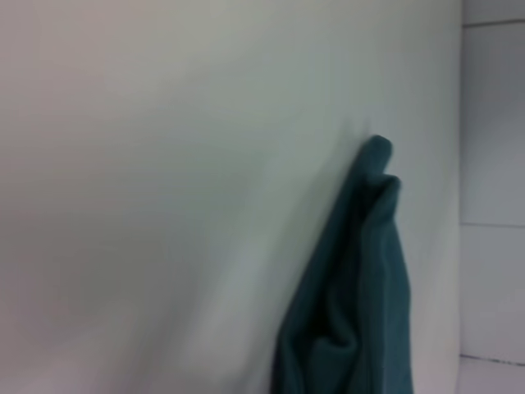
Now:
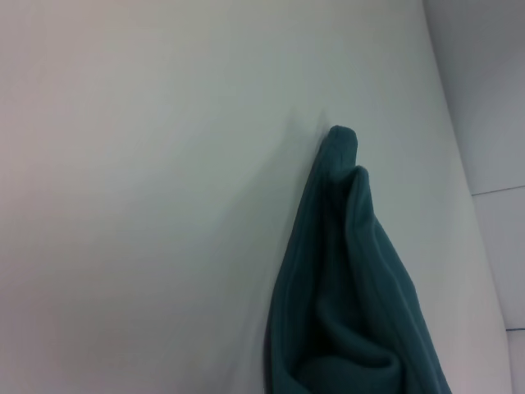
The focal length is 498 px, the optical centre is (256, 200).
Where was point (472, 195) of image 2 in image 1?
[460, 223]
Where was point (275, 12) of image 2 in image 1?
[352, 24]
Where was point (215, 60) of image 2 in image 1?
[306, 60]
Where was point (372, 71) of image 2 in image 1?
[409, 91]
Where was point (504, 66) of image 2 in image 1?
[519, 111]
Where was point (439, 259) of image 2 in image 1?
[423, 275]
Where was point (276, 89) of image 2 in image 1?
[340, 94]
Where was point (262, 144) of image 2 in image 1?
[323, 141]
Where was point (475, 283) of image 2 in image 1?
[445, 305]
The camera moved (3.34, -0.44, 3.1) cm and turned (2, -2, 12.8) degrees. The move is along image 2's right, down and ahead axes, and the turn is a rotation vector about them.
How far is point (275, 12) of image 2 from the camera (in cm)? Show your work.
Same point in image 1: (352, 24)
Lens distortion: small
Corrected for the turn = (352, 24) rotated by (-2, 2, -12.8) degrees = (329, 24)
Parallax in x = 329 − 275 = 54 px
Pixels from centre = 329 − 256 = 73 px
Depth = (focal length × move right − pixels from centre × move ahead) ÷ parallax = (498 × 3.34 − 73 × 3.1) ÷ 54 = (1663.32 − 226.3) ÷ 54 = 1437.02 ÷ 54 = 26.6 cm
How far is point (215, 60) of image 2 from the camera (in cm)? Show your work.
Same point in image 1: (306, 60)
Lens distortion: small
Corrected for the turn = (306, 60) rotated by (-2, 2, -12.8) degrees = (293, 69)
Parallax in x = 293 − 215 = 78 px
Pixels from centre = 293 − 256 = 37 px
Depth = (focal length × move right − pixels from centre × move ahead) ÷ parallax = (498 × 3.34 − 37 × 3.1) ÷ 78 = (1663.32 − 114.7) ÷ 78 = 1548.62 ÷ 78 = 19.9 cm
